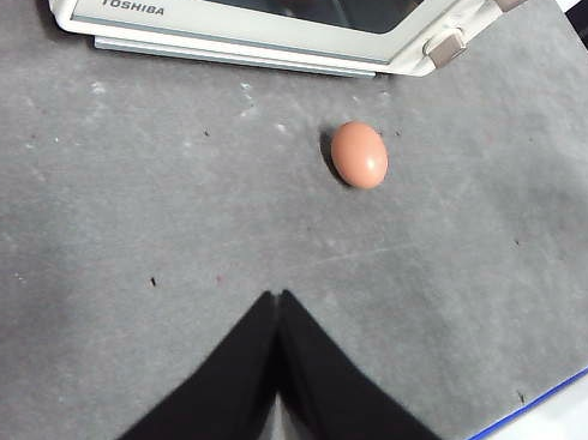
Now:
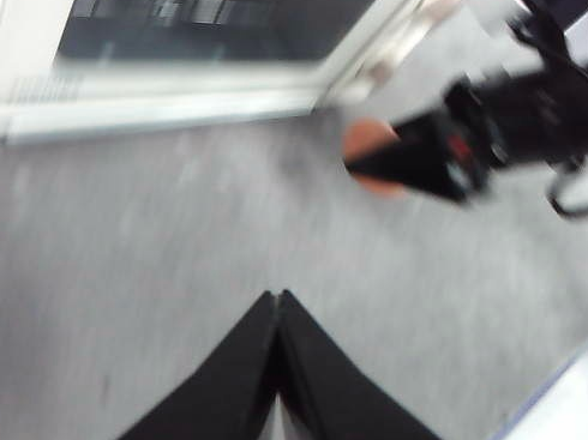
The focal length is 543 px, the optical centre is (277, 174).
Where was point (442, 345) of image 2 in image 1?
[470, 319]
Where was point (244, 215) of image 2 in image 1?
[297, 159]
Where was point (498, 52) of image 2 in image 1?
[563, 60]
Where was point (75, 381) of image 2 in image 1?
[127, 269]
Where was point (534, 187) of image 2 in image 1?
[582, 194]
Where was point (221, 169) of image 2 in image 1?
[281, 113]
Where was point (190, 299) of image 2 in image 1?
[238, 222]
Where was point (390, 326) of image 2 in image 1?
[422, 290]
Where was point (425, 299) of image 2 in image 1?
[459, 273]
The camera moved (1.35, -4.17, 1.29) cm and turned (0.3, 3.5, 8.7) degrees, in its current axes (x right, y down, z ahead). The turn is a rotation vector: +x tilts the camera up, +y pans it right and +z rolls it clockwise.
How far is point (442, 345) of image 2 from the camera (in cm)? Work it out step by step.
Match in image 1: (470, 319)
Lens distortion: small
Corrected for the turn = (470, 319) rotated by (-0.3, -3.5, -8.7) degrees = (453, 291)
Parallax in y = 291 − 345 = -54 px
Pixels from centre = 291 − 174 = 117 px
Depth = (focal length × move down − pixels from centre × move ahead) ÷ parallax = (543 × (-4.17) − 117 × 1.29) ÷ (-54) = (-2264.31 − 150.93) ÷ (-54) = -2415.24 ÷ (-54) = 44.7 cm
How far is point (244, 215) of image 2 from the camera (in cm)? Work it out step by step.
Match in image 1: (297, 159)
Lens distortion: small
Corrected for the turn = (297, 159) rotated by (-0.3, -3.5, -8.7) degrees = (262, 162)
Parallax in y = 162 − 215 = -53 px
Pixels from centre = 162 − 174 = -12 px
Depth = (focal length × move down − pixels from centre × move ahead) ÷ parallax = (543 × (-4.17) − (-12) × 1.29) ÷ (-53) = (-2264.31 − (-15.48)) ÷ (-53) = -2248.83 ÷ (-53) = 42.4 cm
